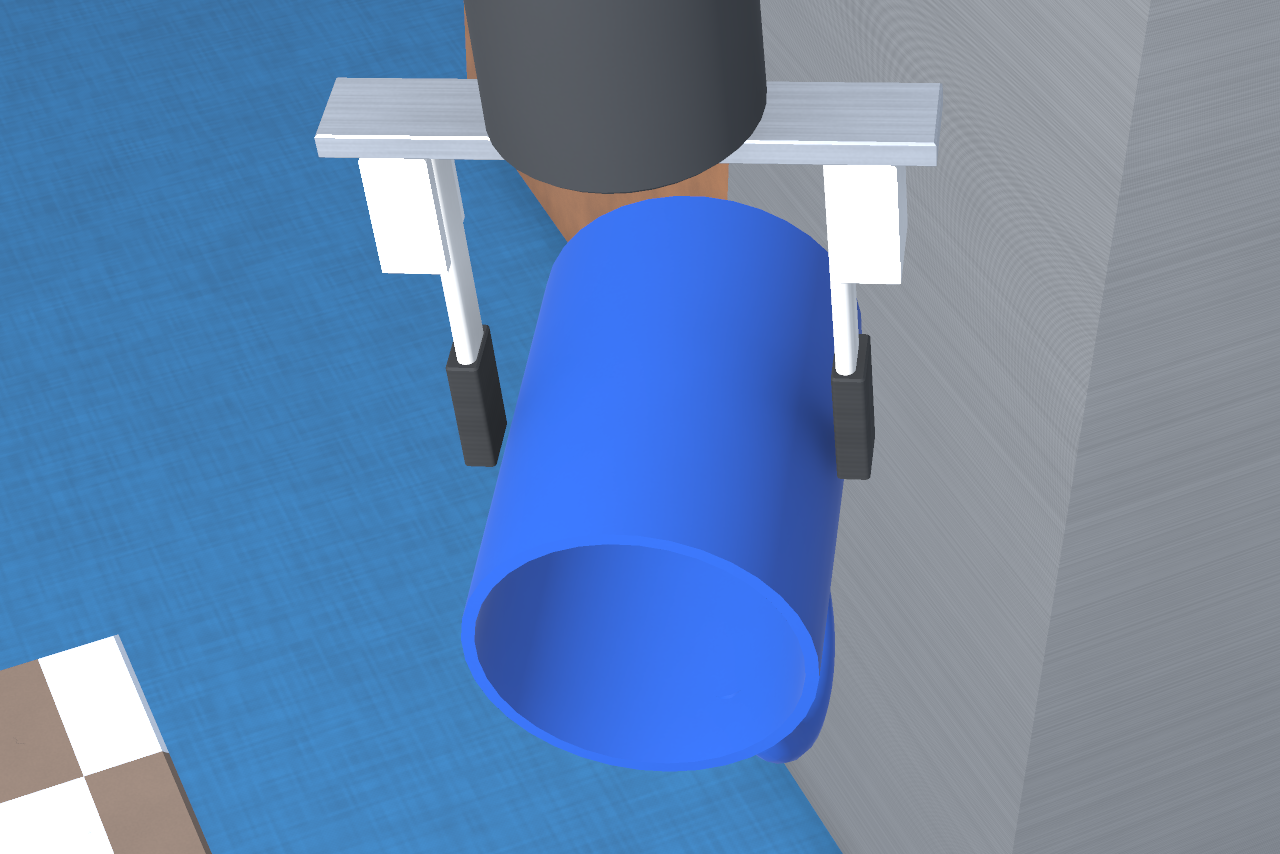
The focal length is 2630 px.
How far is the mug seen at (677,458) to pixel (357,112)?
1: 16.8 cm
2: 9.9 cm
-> 2: 9.9 cm
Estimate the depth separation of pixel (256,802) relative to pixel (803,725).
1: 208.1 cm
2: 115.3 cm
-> 2: 115.3 cm
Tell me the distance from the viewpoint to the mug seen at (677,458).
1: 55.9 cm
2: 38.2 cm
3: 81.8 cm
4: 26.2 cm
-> 1: 55.9 cm
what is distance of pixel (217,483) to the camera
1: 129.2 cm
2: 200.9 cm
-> 2: 200.9 cm
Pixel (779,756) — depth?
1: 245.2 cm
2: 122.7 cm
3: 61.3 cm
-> 3: 61.3 cm
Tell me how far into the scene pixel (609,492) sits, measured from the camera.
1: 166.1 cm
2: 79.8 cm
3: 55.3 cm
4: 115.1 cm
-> 3: 55.3 cm
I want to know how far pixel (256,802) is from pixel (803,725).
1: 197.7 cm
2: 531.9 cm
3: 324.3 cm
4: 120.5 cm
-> 4: 120.5 cm
